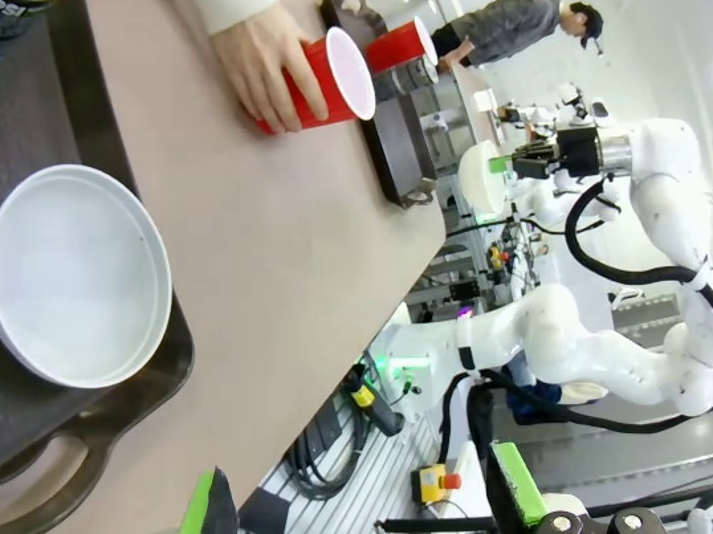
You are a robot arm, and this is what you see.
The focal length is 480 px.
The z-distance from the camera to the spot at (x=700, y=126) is 3.363 m.
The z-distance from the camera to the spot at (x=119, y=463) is 0.269 m.
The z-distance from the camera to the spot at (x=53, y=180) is 0.221 m.
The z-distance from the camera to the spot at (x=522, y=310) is 0.904 m.
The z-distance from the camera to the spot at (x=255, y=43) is 0.412 m.
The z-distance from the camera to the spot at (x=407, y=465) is 1.029 m.
